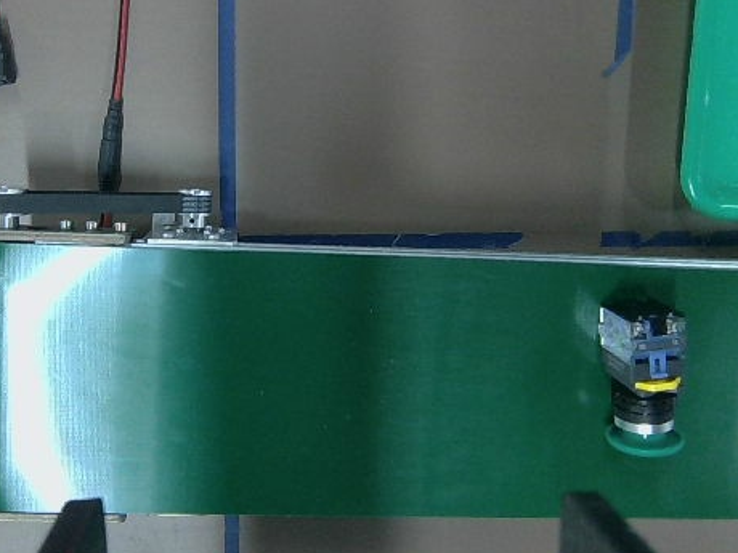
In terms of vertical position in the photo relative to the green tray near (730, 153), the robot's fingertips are further down.
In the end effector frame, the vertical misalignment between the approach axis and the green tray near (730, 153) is 3 inches up.
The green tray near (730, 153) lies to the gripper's right.
